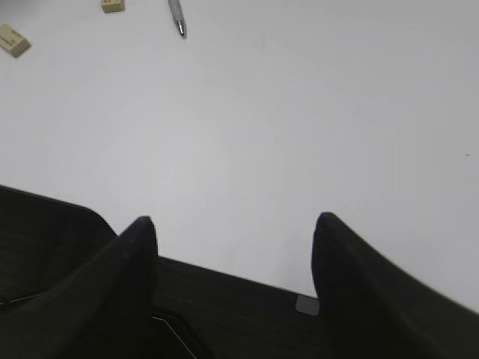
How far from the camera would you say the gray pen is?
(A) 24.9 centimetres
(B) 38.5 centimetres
B
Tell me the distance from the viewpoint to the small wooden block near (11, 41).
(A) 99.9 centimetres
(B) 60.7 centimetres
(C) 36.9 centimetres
C
